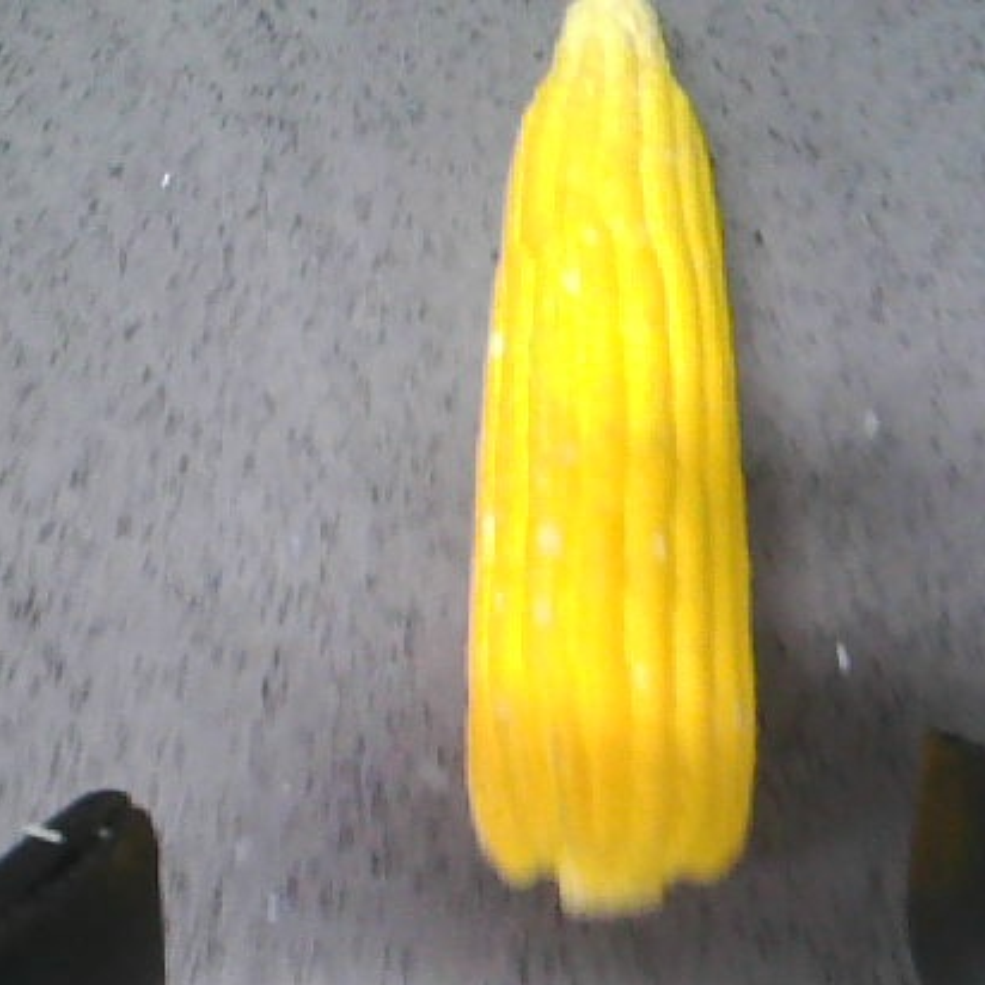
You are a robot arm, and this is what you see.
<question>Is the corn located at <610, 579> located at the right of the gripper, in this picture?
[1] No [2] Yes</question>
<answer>[2]</answer>
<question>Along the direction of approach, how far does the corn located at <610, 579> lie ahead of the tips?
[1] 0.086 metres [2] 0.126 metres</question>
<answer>[1]</answer>
